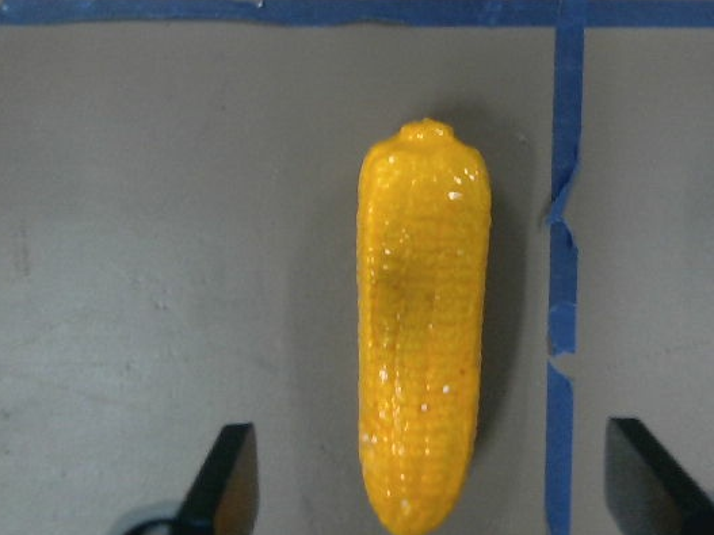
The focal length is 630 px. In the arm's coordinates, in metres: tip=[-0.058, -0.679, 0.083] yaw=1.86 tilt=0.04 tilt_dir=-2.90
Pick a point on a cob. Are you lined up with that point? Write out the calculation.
Cob: pixel (423, 348)
Going straight down, the gripper lands at: (421, 406)
Offset right in the picture ≈ 0.001 m
Offset up in the picture ≈ 0.017 m
Picture right, in the arm's axes = (cos(yaw), sin(yaw)) = (cos(1.86), sin(1.86)) = (-0.285, 0.958)
Picture up, in the arm's axes = (-sin(yaw), cos(yaw)) = (-0.958, -0.285)
Move = offset right * picture right + offset up * picture up = 0.001 * (-0.285, 0.958) + 0.017 * (-0.958, -0.285) = (-0.017, -0.004) m
Target = tip + move = (-0.058, -0.679) + (-0.017, -0.004) = (-0.075, -0.683) m
Distance to move = sqrt((-0.017)^2 + (-0.004)^2) = 0.017 m
Lined up (within 0.02 m)? 0.017 < 0.02, so yes
